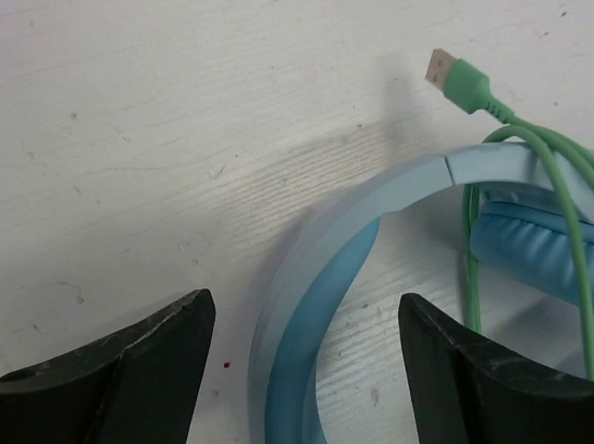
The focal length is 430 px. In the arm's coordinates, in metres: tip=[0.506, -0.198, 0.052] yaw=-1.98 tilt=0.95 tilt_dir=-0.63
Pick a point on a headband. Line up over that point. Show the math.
Headband: pixel (295, 348)
Spot straight below the gripper: (304, 302)
Offset right in the image: about -0.006 m
Offset up in the image: about -0.014 m
Image right, in the arm's axes = (cos(yaw), sin(yaw)) = (cos(-1.98), sin(-1.98)) = (-0.398, -0.917)
Image up, in the arm's axes = (-sin(yaw), cos(yaw)) = (0.917, -0.398)
Move = offset right * image right + offset up * image up = -0.006 * (-0.398, -0.917) + (-0.014) * (0.917, -0.398) = (-0.010, 0.011) m
New position = tip + move = (0.506, -0.198) + (-0.010, 0.011) = (0.496, -0.187) m
Length of the move = sqrt((-0.010)^2 + 0.011^2) = 0.015 m
Lined up before moving (within 0.02 m)? 0.015 < 0.02, so yes
